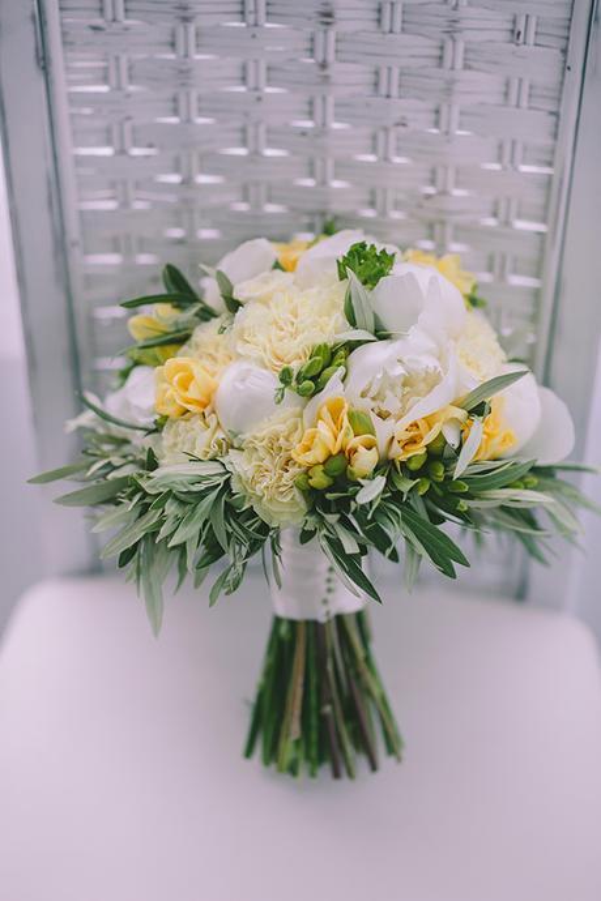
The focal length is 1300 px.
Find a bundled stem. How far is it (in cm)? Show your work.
Location: (320, 699)
Endpoints: (316, 773), (319, 623)
Apparent span = sqrt((319 - 316)^2 + (773 - 623)^2) = 150 px
Actual span ≈ 11.0 cm
Depth = focal length * actual span / apparent span = 1300 * 11.0 / 150 = 95.3 cm
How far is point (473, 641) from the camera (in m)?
1.083
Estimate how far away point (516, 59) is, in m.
0.928
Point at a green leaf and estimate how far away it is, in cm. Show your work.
Location: (161, 299)
Endpoints: (120, 303), (196, 298)
Apparent span = sqrt((196 - 120)^2 + (303 - 298)^2) = 76 px
Actual span ≈ 5.4 cm
Depth = focal length * actual span / apparent span = 1300 * 5.4 / 76 = 92.4 cm
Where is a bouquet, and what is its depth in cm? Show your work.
Location: (316, 461)
Endpoints: (265, 763), (359, 234)
Apparent span = sqrt((359 - 265)^2 + (763 - 234)^2) = 537 px
Actual span ≈ 34.3 cm
Depth = focal length * actual span / apparent span = 1300 * 34.3 / 537 = 83.0 cm
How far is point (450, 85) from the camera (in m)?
0.939
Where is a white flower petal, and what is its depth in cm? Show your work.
Location: (520, 408)
Endpoints: (519, 364), (520, 455)
Apparent span = sqrt((520 - 519)^2 + (455 - 364)^2) = 91 px
Actual span ≈ 6.0 cm
Depth = focal length * actual span / apparent span = 1300 * 6.0 / 91 = 85.7 cm
